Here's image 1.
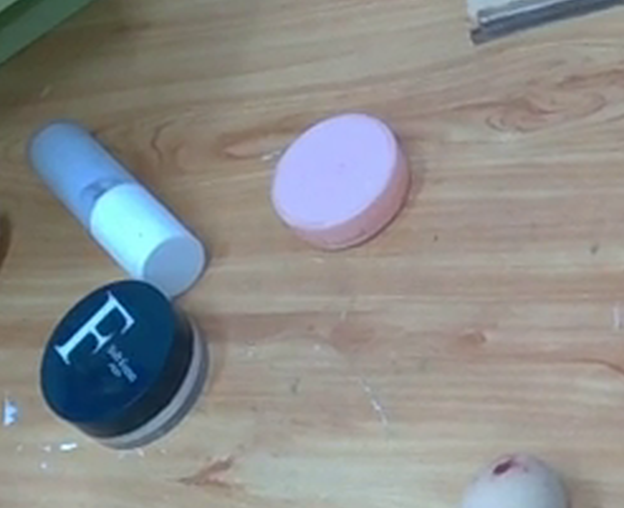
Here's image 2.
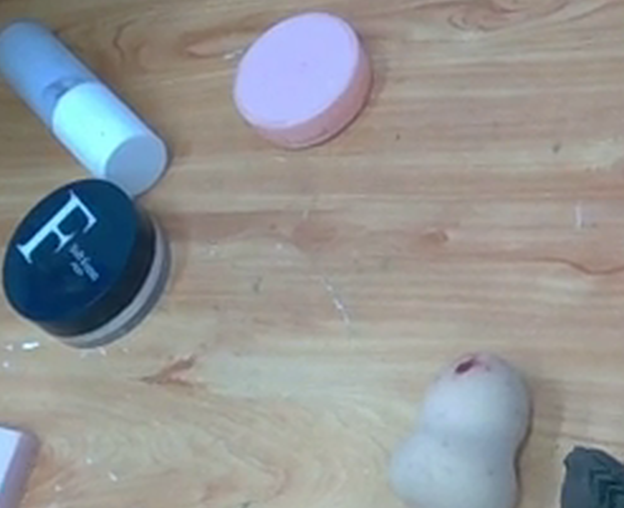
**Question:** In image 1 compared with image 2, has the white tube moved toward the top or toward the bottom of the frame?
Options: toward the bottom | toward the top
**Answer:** toward the bottom

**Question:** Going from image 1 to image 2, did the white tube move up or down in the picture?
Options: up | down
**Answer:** up

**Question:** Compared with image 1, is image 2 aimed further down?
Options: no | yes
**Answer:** yes

